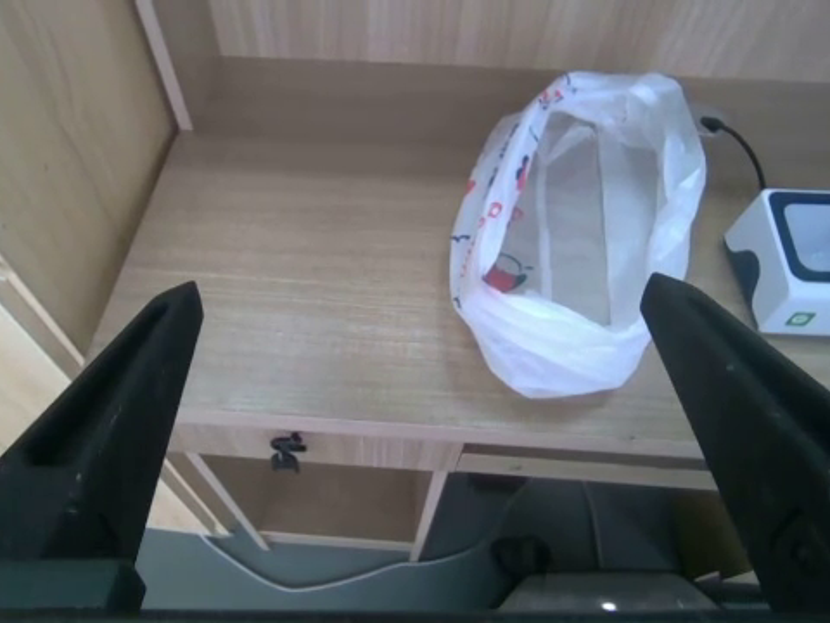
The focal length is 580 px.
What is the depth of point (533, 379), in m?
0.41
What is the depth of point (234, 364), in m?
0.45
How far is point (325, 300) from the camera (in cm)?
49.0
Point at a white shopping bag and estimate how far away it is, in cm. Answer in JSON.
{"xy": [573, 225], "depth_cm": 53.2}
